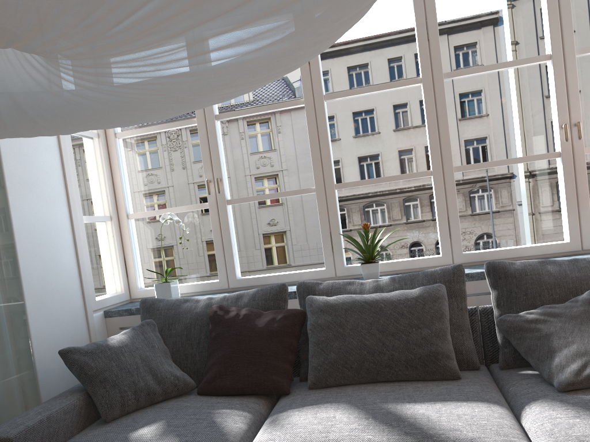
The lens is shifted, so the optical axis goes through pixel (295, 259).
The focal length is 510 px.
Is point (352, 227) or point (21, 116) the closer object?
point (21, 116)

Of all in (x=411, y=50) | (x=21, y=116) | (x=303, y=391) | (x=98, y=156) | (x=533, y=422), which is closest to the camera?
(x=21, y=116)

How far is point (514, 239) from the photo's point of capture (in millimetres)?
51414

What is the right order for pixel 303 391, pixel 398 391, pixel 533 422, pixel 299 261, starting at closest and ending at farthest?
pixel 533 422 < pixel 398 391 < pixel 303 391 < pixel 299 261

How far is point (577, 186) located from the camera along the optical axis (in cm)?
280

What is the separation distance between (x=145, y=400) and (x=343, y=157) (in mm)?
57975

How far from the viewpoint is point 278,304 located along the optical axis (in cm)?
255

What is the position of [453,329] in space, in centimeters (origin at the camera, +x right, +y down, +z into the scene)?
(72, 32, 231)

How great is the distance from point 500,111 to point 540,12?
915cm

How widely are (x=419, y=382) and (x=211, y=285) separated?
1.57m

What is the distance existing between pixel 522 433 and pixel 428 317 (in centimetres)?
67

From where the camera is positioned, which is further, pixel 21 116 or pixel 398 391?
pixel 398 391

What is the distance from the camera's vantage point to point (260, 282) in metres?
3.19

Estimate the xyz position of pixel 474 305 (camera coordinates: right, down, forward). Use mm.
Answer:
(934, 240, 2652)

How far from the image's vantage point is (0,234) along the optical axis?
235cm

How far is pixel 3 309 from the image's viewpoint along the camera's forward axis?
7.59 ft

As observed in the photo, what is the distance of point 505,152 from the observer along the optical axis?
2020 inches

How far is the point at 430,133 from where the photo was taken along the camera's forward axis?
2920 millimetres

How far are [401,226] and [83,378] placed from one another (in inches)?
2212

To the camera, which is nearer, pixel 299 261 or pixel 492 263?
pixel 492 263

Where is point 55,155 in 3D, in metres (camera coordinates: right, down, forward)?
(-1.32, -0.57, 2.80)

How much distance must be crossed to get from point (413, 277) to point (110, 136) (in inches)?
84.6

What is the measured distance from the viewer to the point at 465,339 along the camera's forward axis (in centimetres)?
230
